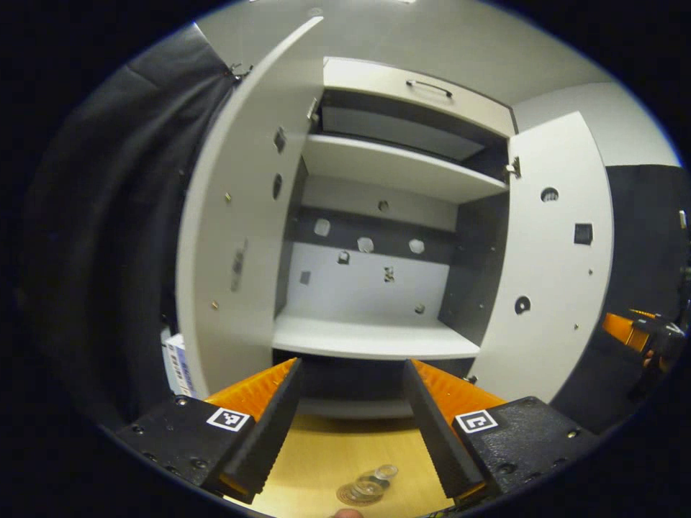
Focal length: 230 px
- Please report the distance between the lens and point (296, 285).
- 0.652 meters
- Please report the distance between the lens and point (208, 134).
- 0.594 meters
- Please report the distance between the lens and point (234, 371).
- 0.198 meters
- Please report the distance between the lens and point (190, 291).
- 0.128 meters
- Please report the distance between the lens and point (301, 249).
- 0.646 meters
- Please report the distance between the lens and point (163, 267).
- 0.550 meters
